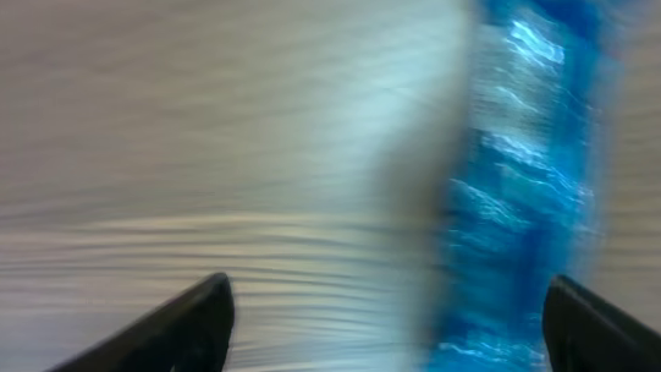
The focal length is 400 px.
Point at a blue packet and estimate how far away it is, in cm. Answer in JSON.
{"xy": [521, 233], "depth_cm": 18.6}
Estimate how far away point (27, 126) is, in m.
0.223
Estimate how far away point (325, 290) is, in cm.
20.7
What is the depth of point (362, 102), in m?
0.190
